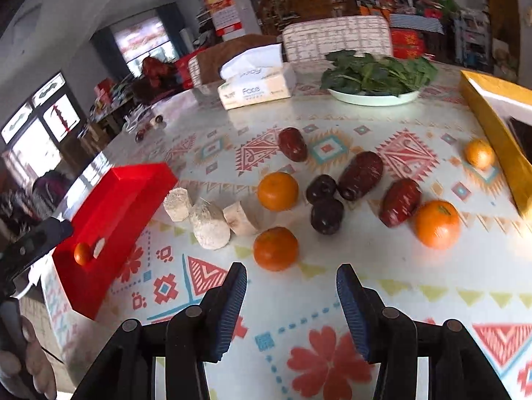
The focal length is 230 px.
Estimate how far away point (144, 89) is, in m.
2.668
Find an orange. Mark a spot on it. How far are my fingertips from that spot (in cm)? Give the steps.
Where the fingertips would meet: at (292, 271), depth: about 12.9 cm
Orange: at (276, 248), depth: about 15.3 cm
Forward = object depth - fingertip depth = 15.3 - 12.9 = 2.4 cm
Right of the fingertips: about -1.1 cm
Down from the fingertips: about -1.0 cm
Distance = sqrt(forward^2 + right^2 + down^2) = sqrt(2.4^2 + (-1.1)^2 + (-1.0)^2) = 2.8 cm
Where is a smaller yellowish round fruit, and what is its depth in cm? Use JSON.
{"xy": [480, 154], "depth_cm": 16.1}
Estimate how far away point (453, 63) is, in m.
2.239
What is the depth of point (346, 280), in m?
0.098
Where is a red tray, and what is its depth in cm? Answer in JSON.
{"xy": [121, 205], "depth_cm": 30.6}
